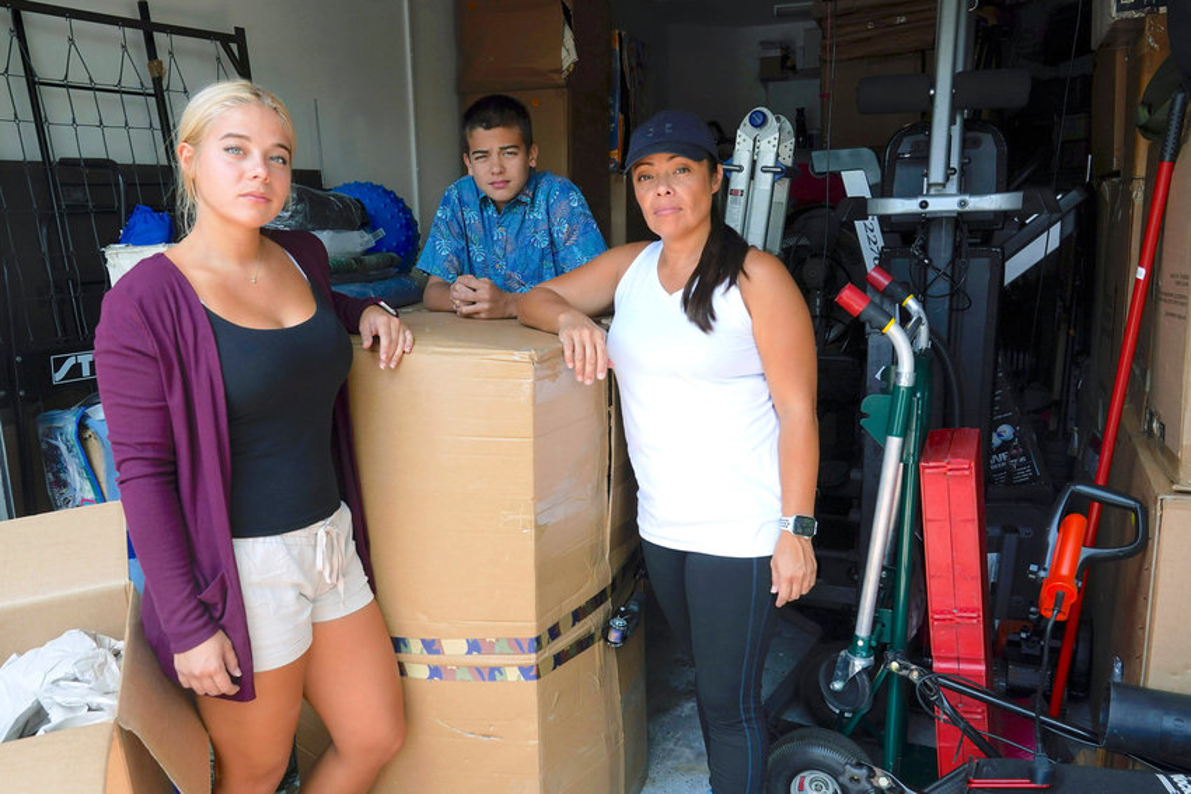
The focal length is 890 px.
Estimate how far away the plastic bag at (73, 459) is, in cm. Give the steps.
Edges: (68, 407), (82, 505)
True span ≈ 25.2 cm
Span in the image = √((82 - 68)² + (505 - 407)²) = 99 px
Distance = focal length × true span / span in the image = 890 × 25.2 / 99 = 226.5 cm
